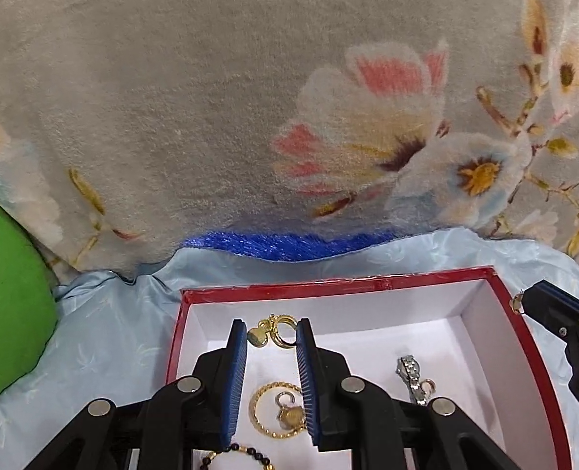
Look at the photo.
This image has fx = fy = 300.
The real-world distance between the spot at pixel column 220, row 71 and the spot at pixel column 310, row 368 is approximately 236mm.
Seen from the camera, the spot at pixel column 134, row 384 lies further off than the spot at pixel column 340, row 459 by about 40mm.
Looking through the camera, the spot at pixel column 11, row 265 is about 268mm away.
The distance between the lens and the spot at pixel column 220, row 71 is 224mm.
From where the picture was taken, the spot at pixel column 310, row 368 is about 86mm away.
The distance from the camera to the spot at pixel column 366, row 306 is 291mm.
